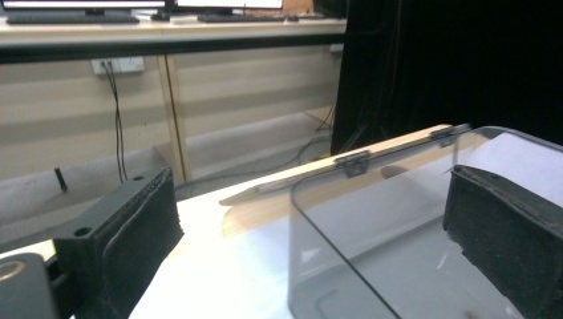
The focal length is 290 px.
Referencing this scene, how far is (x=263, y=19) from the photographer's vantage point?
146.2 centimetres

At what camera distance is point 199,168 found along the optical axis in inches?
63.98

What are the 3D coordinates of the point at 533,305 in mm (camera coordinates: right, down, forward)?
(59, 34, 68)

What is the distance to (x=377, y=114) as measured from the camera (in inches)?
55.60

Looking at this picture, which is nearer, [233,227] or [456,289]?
[456,289]

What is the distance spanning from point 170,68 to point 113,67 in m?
0.217

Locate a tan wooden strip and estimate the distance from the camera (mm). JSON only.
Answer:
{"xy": [255, 214], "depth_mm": 296}

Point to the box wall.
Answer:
(371,219)

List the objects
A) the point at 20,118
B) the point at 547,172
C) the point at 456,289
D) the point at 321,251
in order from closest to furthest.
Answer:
the point at 321,251 → the point at 456,289 → the point at 547,172 → the point at 20,118

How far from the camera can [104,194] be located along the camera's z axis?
1389mm

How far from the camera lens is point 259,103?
1.524 metres

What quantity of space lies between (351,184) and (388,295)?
0.295 ft

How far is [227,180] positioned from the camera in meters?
1.546

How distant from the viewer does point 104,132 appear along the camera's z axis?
114.4cm

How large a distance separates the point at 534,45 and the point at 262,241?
118.4 cm

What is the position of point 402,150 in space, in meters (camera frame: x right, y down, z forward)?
(0.094, -0.007, 0.224)

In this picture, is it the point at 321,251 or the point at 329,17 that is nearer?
the point at 321,251

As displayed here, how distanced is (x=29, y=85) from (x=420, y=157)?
1.227m

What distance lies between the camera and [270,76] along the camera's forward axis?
1.484 m
